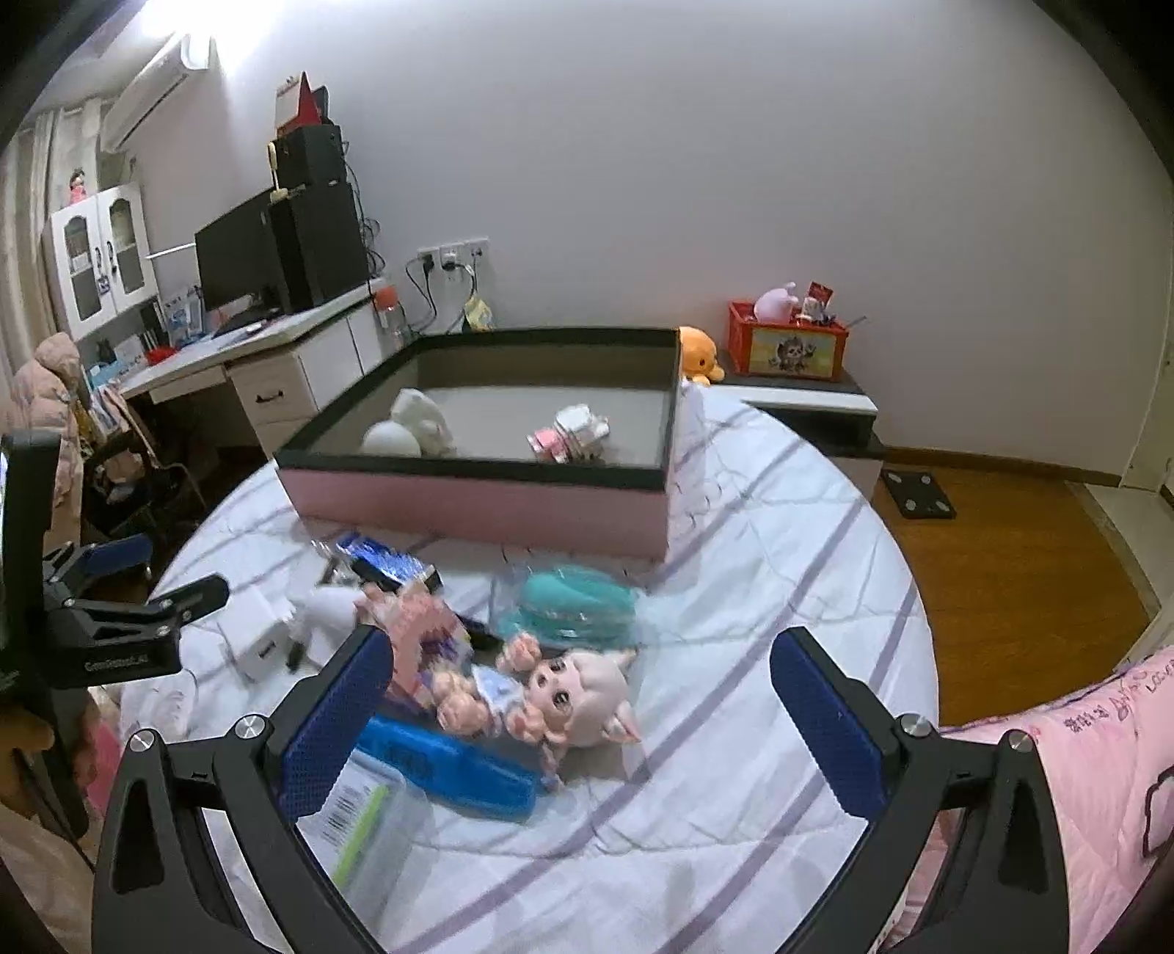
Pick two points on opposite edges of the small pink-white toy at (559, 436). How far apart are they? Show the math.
Real size: about 5.8 cm
Edge pixels: (529, 442), (609, 427)
Size in the image = sqrt((609 - 529)^2 + (442 - 427)^2) = 81 px
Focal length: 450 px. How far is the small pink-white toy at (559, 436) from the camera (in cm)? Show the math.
Depth = focal length * real size / size in the image = 450 * 5.8 / 81 = 32.2 cm
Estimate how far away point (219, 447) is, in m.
1.968
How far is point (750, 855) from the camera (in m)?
0.119
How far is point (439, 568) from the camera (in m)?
0.260
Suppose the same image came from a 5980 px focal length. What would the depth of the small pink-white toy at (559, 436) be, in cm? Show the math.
Depth = focal length * real size / size in the image = 5980 * 5.8 / 81 = 428.2 cm
